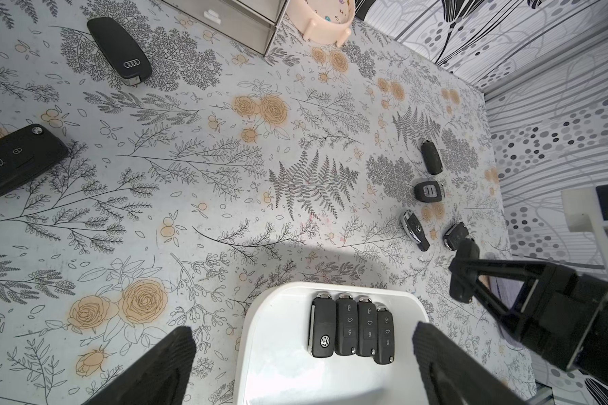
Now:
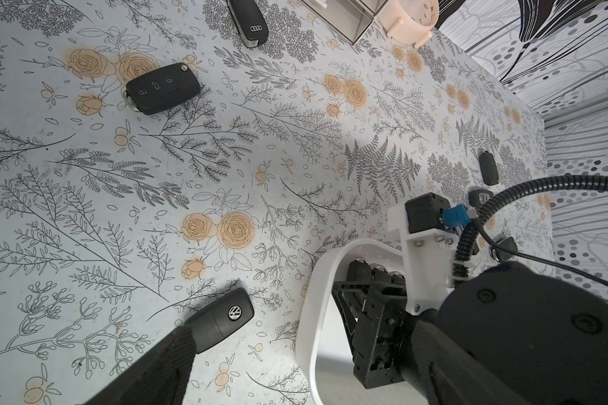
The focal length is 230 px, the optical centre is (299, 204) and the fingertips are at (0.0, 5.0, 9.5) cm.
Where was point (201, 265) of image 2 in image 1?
[102, 354]
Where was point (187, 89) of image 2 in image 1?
[48, 154]
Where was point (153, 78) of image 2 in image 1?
out of view
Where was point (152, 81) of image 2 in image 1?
out of view
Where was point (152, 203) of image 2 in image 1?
[21, 301]
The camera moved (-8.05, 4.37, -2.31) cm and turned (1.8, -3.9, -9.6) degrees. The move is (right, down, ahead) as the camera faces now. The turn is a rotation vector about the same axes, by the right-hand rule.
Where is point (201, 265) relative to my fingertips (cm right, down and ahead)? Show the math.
Same point in image 1: (102, 354)
Lens distortion: small
Without the rotation = (102, 354) rotated by (-1.8, 3.9, 9.6) degrees = (103, 323)
Shift in x = 103 − 201 = -98 px
Pixels from centre = 103 − 299 = -196 px
Depth = (focal length × move right − pixels from centre × move ahead) ÷ shift = (230 × (-8.05) − (-196) × (-2.31)) ÷ (-98) = (-1851.5 − 452.76) ÷ (-98) = -2304.26 ÷ (-98) = 23.5 cm
Right of the camera ≈ -10.1 cm
Down from the camera ≈ 5.9 cm
Offset = (right, down, depth) − fingertips = (-10.1, 5.9, 23.5) − (0.0, 5.0, 9.5) = (-10.1, 0.9, 14.0) cm
Between the fingers? no
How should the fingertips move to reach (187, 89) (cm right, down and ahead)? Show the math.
Same point in image 1: (48, 154)
Lens distortion: small
Without the rotation = (48, 154) rotated by (-1.8, 3.9, 9.6) degrees = (92, 128)
Shift in x = 92 − 187 = -95 px
Pixels from centre = 92 − 299 = -207 px
Depth = (focal length × move right − pixels from centre × move ahead) ÷ shift = (230 × (-8.05) − (-207) × (-2.31)) ÷ (-95) = (-1851.5 − 478.17) ÷ (-95) = -2329.67 ÷ (-95) = 24.5 cm
Right of the camera ≈ -12.0 cm
Down from the camera ≈ -11.5 cm
Offset = (right, down, depth) − fingertips = (-12.0, -11.5, 24.5) − (0.0, 5.0, 9.5) = (-12.0, -16.5, 15.0) cm
Between the fingers? no
